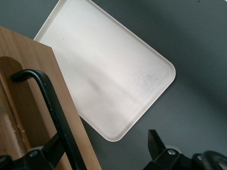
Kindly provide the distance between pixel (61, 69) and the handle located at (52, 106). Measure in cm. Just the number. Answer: 31.3
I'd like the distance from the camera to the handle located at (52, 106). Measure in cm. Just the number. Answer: 11.9
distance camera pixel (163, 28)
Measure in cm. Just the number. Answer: 34.8
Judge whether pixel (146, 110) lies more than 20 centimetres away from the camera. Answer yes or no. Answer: yes
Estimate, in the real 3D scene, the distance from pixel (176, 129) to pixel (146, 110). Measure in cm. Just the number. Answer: 9.3
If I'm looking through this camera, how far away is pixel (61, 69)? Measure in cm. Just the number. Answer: 40.8
